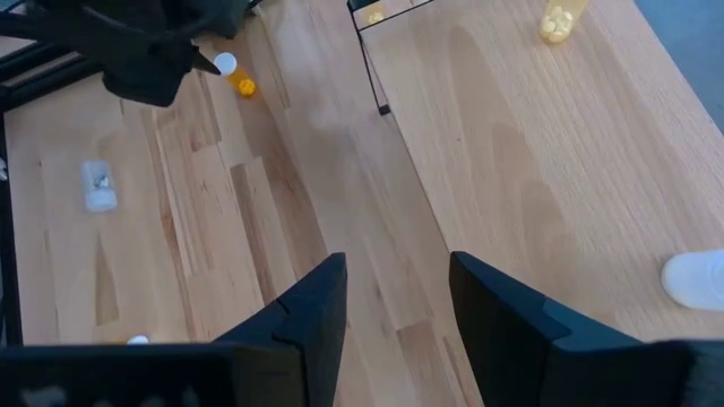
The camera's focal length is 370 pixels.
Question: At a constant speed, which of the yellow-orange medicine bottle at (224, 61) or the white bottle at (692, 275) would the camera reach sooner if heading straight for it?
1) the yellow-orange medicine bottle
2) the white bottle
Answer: 2

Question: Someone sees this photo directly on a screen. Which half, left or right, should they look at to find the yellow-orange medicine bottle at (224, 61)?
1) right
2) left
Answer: 2

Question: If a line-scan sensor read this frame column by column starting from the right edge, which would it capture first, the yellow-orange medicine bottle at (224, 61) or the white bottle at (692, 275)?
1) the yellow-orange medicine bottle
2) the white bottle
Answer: 2

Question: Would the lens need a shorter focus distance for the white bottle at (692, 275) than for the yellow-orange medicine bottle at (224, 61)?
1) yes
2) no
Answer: 1

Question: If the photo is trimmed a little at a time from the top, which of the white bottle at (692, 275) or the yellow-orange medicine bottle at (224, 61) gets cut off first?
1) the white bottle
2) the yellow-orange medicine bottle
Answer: 2

